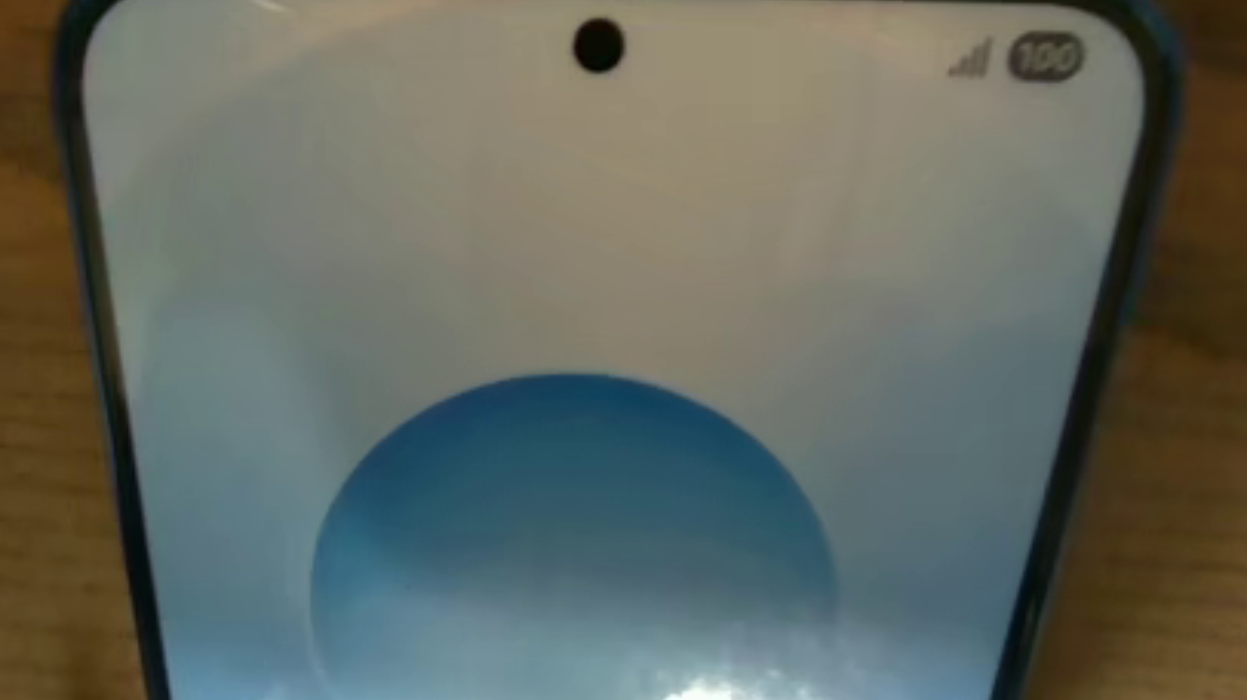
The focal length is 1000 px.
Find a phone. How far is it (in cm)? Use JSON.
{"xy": [609, 256], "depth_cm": 7.1}
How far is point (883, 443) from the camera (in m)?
0.075
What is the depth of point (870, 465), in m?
0.075
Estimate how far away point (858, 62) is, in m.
0.064
